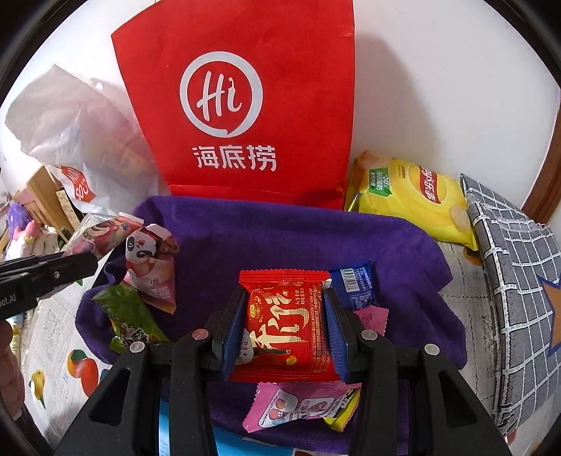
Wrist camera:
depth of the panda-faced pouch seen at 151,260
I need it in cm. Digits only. 17.6
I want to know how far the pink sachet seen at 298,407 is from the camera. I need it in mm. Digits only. 91
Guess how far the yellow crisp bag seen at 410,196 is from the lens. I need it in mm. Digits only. 212
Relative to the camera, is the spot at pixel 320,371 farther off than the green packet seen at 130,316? Nope.
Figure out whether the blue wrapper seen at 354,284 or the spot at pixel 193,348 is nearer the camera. spot at pixel 193,348
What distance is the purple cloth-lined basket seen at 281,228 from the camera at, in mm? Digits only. 232
